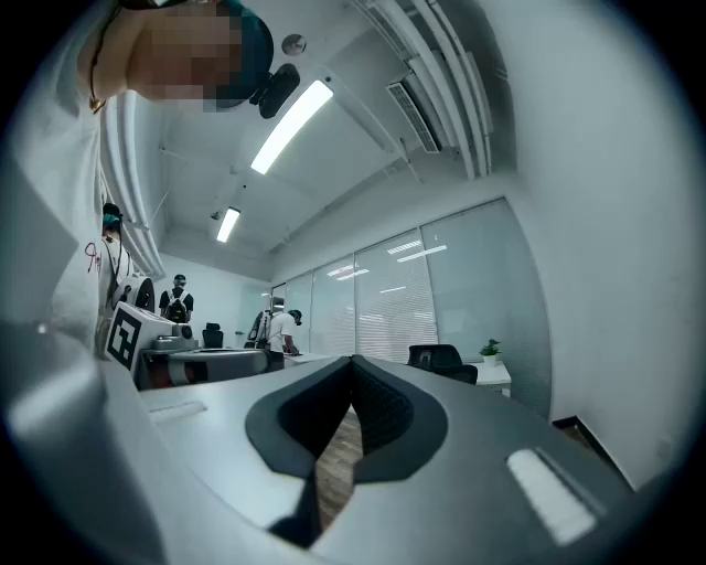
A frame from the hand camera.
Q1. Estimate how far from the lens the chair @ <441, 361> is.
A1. 0.87 metres or so.

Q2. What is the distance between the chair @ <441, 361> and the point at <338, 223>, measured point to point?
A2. roughly 2.98 metres

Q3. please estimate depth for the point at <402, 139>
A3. Close to 1.91 metres.

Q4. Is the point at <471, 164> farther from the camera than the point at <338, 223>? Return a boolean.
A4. false

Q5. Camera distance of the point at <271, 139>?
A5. About 1.31 metres.

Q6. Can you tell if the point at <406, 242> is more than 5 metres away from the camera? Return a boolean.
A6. false

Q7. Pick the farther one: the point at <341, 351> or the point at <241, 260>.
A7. I'd go with the point at <241, 260>.

